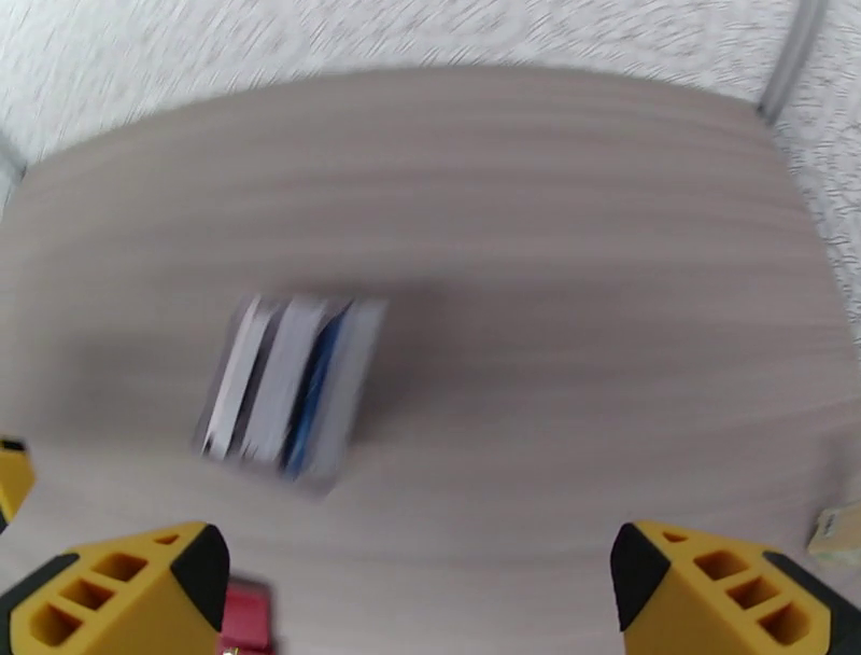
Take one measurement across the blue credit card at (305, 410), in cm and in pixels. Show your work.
Physical span: about 8.4 cm
Opposite edges: (288, 474), (332, 318)
Span in the image = sqrt((332 - 288)^2 + (474 - 318)^2) = 162 px
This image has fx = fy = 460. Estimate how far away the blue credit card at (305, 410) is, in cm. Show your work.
Depth = focal length * physical span / span in the image = 460 * 8.4 / 162 = 23.9 cm
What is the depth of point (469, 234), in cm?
33.3
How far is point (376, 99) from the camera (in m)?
0.41
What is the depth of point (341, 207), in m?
0.35
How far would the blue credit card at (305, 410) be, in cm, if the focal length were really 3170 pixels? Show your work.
Depth = focal length * physical span / span in the image = 3170 * 8.4 / 162 = 164.4 cm
